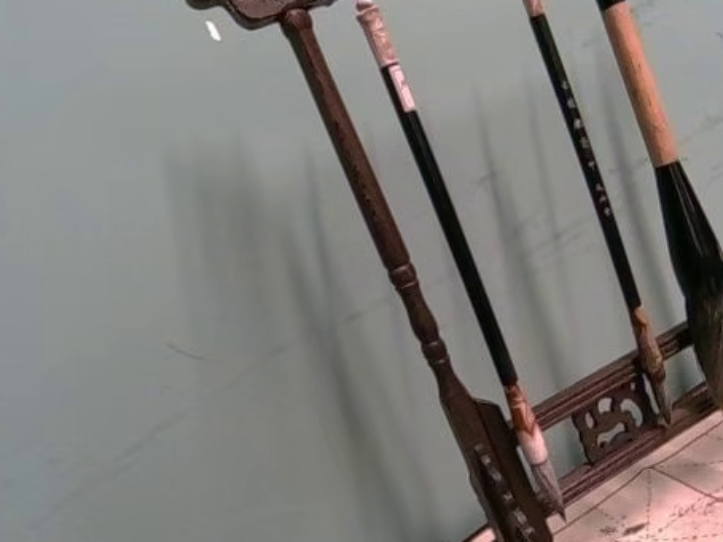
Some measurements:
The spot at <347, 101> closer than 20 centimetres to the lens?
no
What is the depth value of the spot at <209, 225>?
51.6 centimetres
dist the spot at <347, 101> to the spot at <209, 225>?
15.1 centimetres
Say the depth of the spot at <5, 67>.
47.8 centimetres
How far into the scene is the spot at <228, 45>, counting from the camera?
51.0 centimetres
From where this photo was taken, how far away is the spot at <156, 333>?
51.2 centimetres
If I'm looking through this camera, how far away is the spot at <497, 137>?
56.1 centimetres
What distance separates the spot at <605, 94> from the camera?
58.7 centimetres
